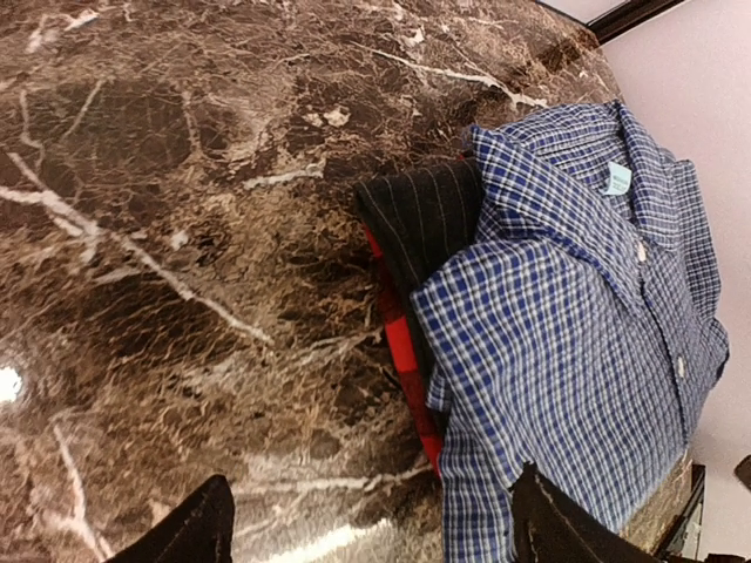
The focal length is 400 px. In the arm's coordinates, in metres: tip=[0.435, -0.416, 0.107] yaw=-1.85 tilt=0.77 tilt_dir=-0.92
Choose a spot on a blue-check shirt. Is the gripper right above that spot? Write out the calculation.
Blue-check shirt: at (577, 340)
Spot straight below the gripper: (272, 433)
Gap right in the image ≈ 0.104 m
Gap up in the image ≈ 0.037 m
Image right, in the arm's axes = (cos(yaw), sin(yaw)) = (cos(-1.85), sin(-1.85)) = (-0.276, -0.961)
Image up, in the arm's axes = (-sin(yaw), cos(yaw)) = (0.961, -0.276)
Move = gap right · image right + gap up · image up = 0.104 · (-0.276, -0.961) + 0.037 · (0.961, -0.276) = (0.007, -0.110) m
New position = tip + move = (0.435, -0.416) + (0.007, -0.110) = (0.442, -0.526) m
Length of the move = √(0.007² + (-0.110)²) = 0.110 m
Lined up (within 0.02 m)? 0.110 ≥ 0.02, so no
